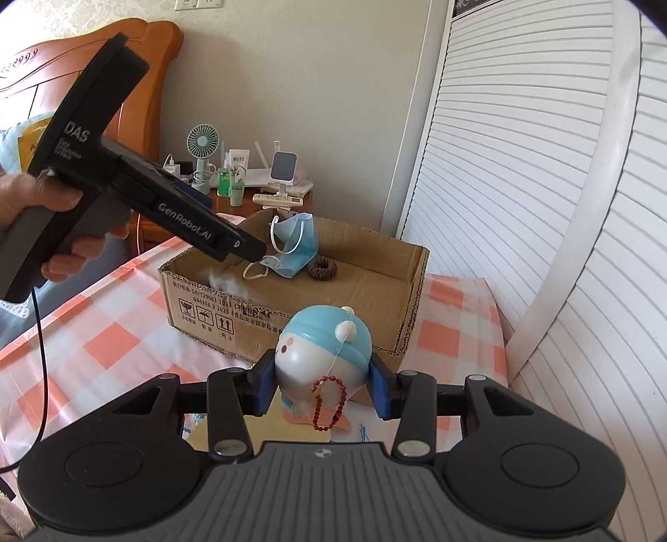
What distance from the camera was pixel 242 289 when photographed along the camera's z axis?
37.9 centimetres

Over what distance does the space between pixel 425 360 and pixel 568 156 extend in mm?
356

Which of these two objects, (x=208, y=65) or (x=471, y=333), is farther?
(x=208, y=65)

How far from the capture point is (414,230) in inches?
37.35

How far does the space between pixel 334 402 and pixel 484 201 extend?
0.58m

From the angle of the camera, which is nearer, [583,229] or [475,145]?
[583,229]

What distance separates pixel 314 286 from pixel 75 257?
297mm

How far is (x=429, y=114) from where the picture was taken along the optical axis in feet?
2.76

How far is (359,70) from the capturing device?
81.2cm

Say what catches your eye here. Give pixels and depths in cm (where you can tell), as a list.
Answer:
- cloth (227,288)
- blue-capped white plush toy (323,350): 12.0 cm
- box (292,300): 37.7 cm

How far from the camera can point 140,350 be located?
28.9 centimetres

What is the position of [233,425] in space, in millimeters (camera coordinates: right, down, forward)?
(-23, 35, 69)

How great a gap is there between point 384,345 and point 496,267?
319mm

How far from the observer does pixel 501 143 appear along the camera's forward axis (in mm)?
485

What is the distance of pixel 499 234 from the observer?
0.50m

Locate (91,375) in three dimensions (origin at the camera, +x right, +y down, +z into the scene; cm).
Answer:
(-24.0, 9.2, 24.3)

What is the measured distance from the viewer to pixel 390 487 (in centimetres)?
4.9

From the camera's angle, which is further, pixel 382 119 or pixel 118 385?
pixel 382 119
